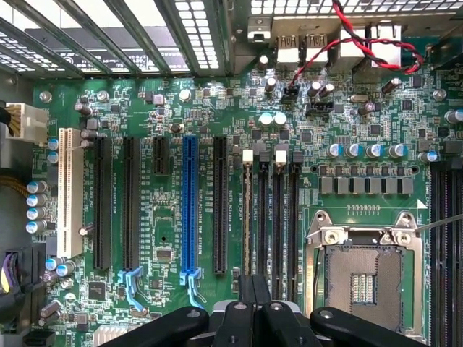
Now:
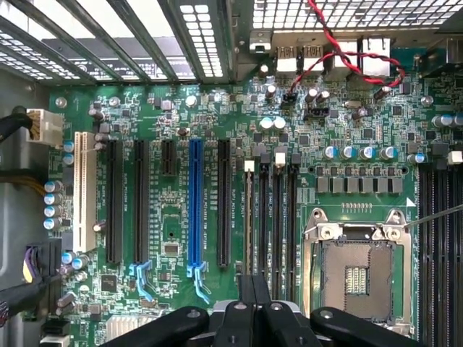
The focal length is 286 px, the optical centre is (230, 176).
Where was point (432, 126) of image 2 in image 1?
[445, 121]
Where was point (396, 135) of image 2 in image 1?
[405, 132]
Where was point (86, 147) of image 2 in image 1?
[71, 145]
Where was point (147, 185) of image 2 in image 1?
[137, 185]
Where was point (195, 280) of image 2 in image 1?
[189, 289]
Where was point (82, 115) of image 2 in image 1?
[68, 110]
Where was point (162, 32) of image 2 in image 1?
[154, 22]
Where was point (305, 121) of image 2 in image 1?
[308, 117]
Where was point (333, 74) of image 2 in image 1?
[338, 66]
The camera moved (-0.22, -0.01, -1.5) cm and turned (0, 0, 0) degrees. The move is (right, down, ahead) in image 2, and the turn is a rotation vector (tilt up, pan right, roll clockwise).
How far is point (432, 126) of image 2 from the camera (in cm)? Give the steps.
In image 1: (445, 121)
Lens distortion: small
Without the rotation = (445, 121) rotated by (0, 0, 0) degrees = (445, 121)
Shift in x = 445 − 432 = 13 px
Pixels from centre = 445 − 230 = 215 px
Depth = (focal length × move right − pixels from centre × move ahead) / shift = (286 × (-0.22) − 215 × (-1.5)) / 13 = (-62.92 − (-322.5)) / 13 = 259.58 / 13 = 20.0 cm
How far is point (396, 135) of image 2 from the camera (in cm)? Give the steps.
In image 1: (405, 132)
Lens distortion: small
Without the rotation = (405, 132) rotated by (0, 0, 0) degrees = (405, 132)
Shift in x = 405 − 396 = 9 px, too small to triangulate
Depth by eye ≈ 20.5 cm
